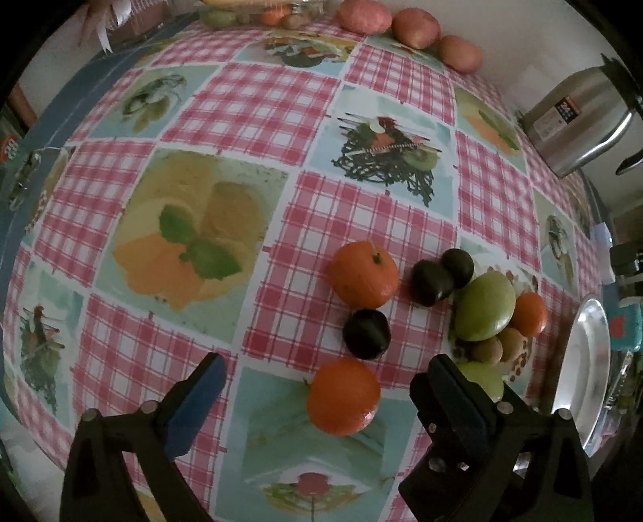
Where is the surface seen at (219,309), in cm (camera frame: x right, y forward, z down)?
(-6.0, 12.9, 1.5)

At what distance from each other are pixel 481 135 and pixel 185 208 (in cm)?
29.6

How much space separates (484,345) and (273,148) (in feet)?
0.648

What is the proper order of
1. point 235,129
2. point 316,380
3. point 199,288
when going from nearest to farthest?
point 316,380
point 199,288
point 235,129

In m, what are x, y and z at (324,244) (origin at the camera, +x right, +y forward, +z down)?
(-0.001, 0.147, -0.023)

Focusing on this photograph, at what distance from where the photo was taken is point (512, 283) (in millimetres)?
170

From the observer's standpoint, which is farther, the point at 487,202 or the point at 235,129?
the point at 487,202

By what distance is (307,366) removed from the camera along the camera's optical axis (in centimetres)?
13.2

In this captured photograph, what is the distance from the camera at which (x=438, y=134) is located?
185mm

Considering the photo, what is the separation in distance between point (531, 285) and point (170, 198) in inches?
12.14

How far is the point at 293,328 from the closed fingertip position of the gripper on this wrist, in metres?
0.020

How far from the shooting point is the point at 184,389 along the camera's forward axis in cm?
7.2

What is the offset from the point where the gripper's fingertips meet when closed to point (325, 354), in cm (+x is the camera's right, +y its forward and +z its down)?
(0.0, 0.5, 0.6)

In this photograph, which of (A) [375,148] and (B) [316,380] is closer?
(B) [316,380]

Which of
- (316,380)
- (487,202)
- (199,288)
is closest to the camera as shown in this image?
(316,380)

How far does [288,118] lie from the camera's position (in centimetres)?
16.0

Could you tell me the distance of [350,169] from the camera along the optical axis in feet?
0.524

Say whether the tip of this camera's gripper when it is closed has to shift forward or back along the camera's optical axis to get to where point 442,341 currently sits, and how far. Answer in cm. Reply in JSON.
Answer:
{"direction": "forward", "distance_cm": 1.9}

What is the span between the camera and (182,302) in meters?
0.126

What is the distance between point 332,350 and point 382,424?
0.059m

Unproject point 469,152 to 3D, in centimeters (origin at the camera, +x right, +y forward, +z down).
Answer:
(14.2, 18.8, -12.8)

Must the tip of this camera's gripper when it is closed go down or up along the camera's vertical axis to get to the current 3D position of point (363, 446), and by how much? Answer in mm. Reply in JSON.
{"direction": "down", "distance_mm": 67}

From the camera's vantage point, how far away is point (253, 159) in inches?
5.87

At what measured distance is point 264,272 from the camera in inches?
5.43

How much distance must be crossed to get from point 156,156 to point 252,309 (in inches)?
5.59

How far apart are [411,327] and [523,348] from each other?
0.128 m
